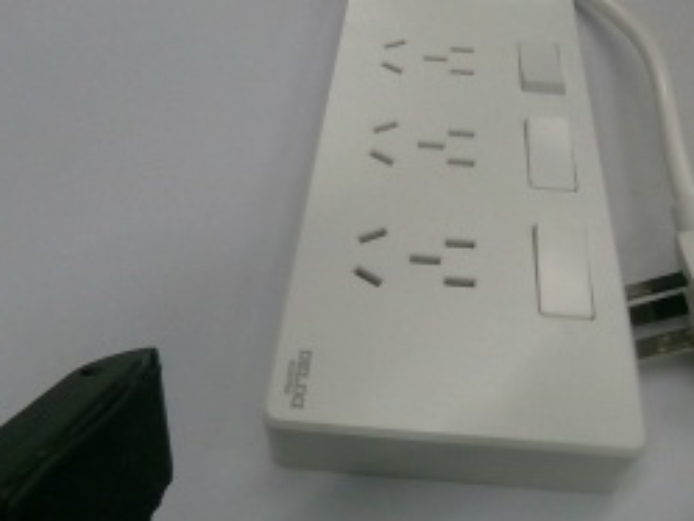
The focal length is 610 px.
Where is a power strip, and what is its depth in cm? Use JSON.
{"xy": [455, 377], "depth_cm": 14.0}
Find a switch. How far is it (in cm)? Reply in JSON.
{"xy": [558, 238], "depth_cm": 16.3}
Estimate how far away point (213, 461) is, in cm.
15.5
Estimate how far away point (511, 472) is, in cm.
14.4
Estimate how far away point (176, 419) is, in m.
0.161
